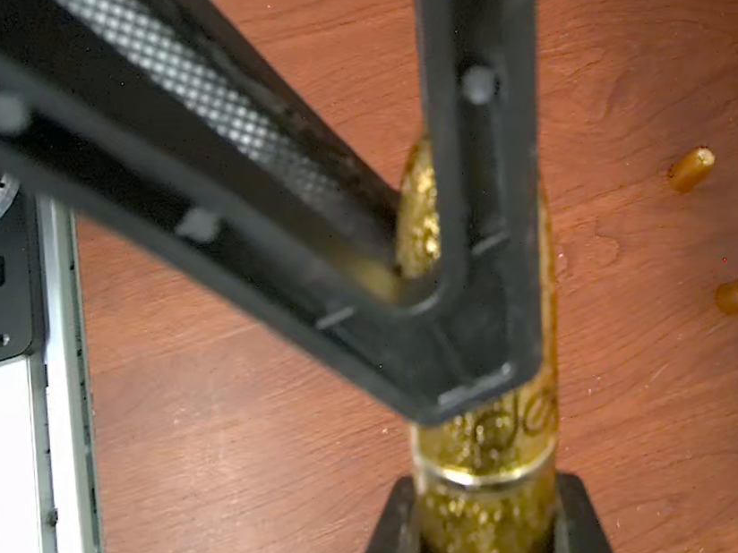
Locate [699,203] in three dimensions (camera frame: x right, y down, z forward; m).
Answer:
(0.207, -0.041, 0.345)

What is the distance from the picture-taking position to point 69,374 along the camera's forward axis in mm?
376

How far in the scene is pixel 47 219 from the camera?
1.265ft

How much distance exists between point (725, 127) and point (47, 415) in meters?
0.42

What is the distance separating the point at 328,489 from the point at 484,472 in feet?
0.94

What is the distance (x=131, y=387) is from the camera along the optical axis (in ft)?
1.22

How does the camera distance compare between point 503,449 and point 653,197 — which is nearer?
point 503,449

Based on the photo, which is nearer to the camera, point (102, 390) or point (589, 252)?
point (589, 252)

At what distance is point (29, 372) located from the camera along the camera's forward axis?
37.6 centimetres

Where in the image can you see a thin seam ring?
[487, 480]

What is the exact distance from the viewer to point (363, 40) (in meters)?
0.39

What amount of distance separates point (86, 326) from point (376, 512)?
0.18 meters

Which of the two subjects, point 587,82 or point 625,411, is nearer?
point 625,411

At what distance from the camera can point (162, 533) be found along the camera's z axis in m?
0.36

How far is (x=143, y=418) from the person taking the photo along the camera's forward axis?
1.207 ft

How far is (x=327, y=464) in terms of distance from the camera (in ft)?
1.15

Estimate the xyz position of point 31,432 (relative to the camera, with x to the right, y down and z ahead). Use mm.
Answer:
(-166, 70, 371)

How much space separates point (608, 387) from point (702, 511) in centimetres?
7.8
